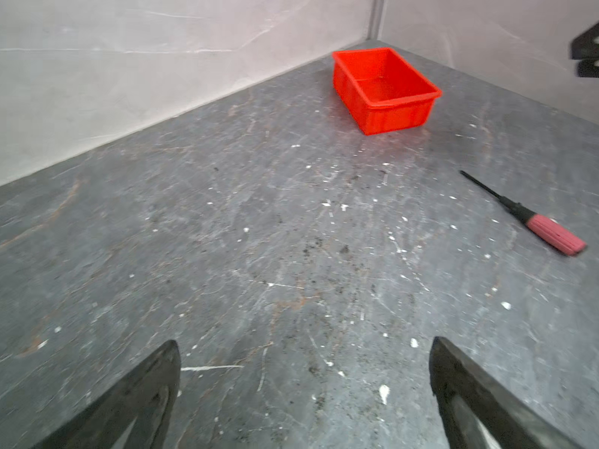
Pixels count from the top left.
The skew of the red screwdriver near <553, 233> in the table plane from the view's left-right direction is 49 degrees.
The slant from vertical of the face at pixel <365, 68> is 1 degree.
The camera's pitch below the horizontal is 52 degrees.
